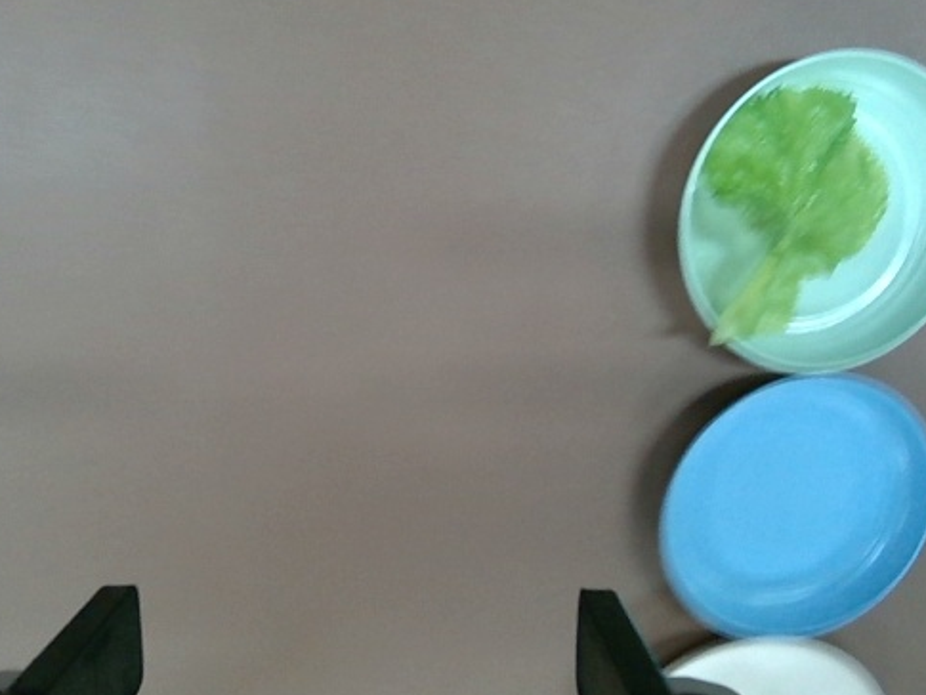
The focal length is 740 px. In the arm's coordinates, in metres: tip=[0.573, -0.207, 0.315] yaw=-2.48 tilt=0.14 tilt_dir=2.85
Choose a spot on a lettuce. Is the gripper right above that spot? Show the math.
Lettuce: at (791, 165)
Where the gripper would land: (347, 347)
Gap right in the image ≈ 0.275 m
Gap up in the image ≈ 0.109 m
Image right, in the arm's axes = (cos(yaw), sin(yaw)) = (cos(-2.48), sin(-2.48)) = (-0.789, -0.614)
Image up, in the arm's axes = (-sin(yaw), cos(yaw)) = (0.614, -0.789)
Move = gap right × image right + gap up × image up = 0.275 × (-0.789, -0.614) + 0.109 × (0.614, -0.789) = (-0.150, -0.255) m
Target = tip + move = (0.573, -0.207) + (-0.150, -0.255) = (0.423, -0.462) m
Distance to move = √((-0.150)² + (-0.255)²) = 0.296 m
Lined up (within 0.02 m)? 0.296 ≥ 0.02, so no
